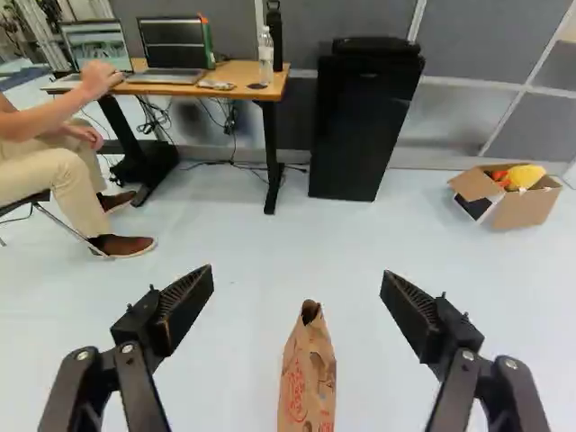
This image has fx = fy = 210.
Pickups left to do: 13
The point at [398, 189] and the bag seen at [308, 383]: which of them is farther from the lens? the point at [398, 189]
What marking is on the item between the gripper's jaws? It has a red printed design on its brown surface.
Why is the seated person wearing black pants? They aren't; the pants are beige.
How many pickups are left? 13 pickups
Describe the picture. A gripper is held over a brown paper bag in an office-like room, with a person seated at a desk with laptops, a black cabinet and an open cardboard box behind.
